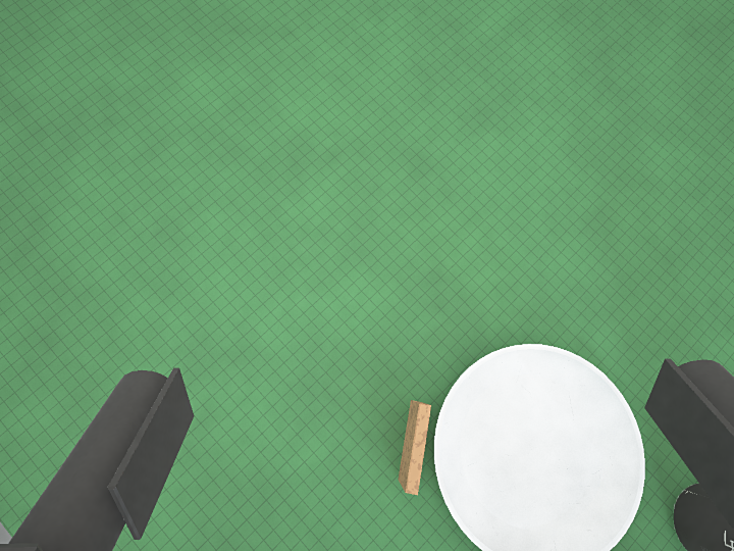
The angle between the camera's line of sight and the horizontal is 77°.
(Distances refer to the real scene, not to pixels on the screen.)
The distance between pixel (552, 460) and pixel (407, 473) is 11.6 cm.
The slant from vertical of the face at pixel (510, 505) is 90°.
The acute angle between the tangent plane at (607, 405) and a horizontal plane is 33°.
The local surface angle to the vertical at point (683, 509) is 0°.
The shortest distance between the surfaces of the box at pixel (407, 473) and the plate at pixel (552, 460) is 1.0 cm.
